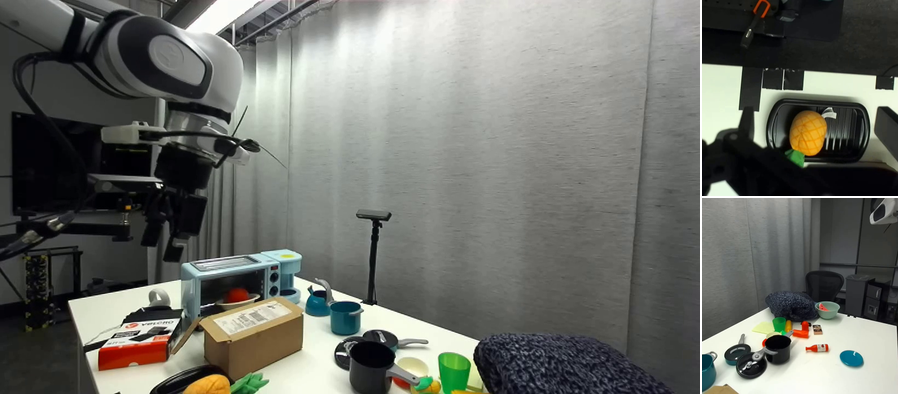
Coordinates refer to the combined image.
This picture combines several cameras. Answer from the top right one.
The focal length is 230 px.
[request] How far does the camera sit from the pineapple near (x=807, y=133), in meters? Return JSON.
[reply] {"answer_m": 0.481}
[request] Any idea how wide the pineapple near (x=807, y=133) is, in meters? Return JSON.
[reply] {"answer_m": 0.077}
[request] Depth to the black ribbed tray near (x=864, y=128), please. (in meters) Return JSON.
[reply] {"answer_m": 0.555}
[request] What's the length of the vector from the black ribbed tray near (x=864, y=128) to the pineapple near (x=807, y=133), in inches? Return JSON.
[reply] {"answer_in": 6.7}
